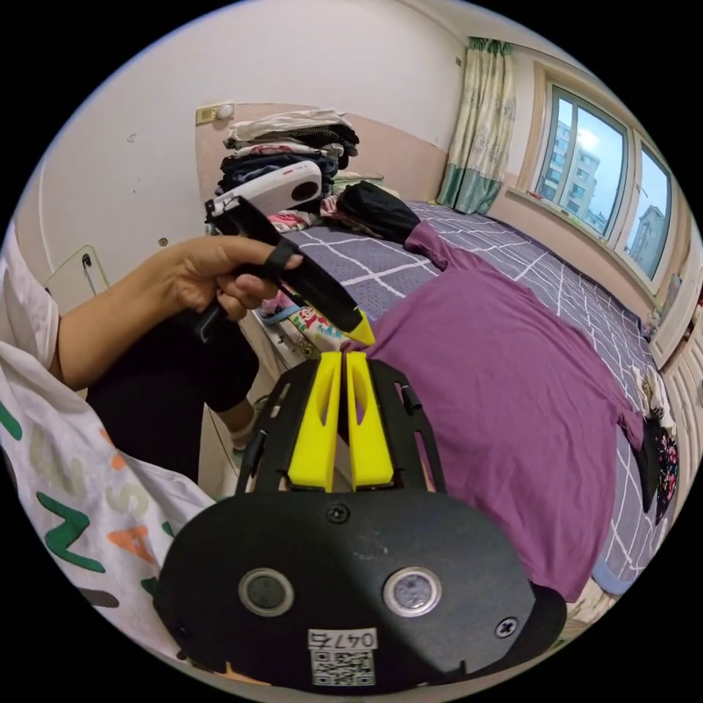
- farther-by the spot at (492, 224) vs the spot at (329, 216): 28.8 inches
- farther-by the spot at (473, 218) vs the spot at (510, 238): 9.2 inches
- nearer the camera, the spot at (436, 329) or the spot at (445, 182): the spot at (436, 329)
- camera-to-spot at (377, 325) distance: 11.1 inches
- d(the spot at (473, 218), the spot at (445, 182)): 16.3 inches
